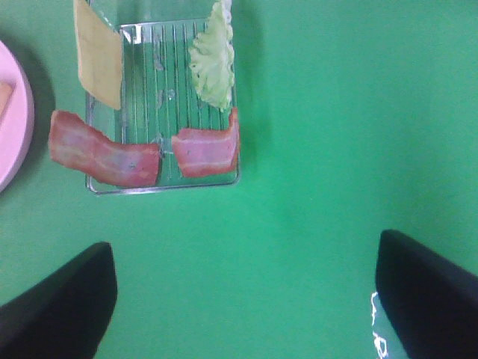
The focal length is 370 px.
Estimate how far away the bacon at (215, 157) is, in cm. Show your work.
True size: about 4.8 cm
Endpoints: (204, 129), (222, 173)
Size in the image = sqrt((222 - 204)^2 + (173 - 129)^2) = 48 px
Depth = focal length * true size / size in the image = 370 * 4.8 / 48 = 37.0 cm
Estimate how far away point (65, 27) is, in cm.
39.6
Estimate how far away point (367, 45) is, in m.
0.38
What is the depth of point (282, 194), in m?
0.36
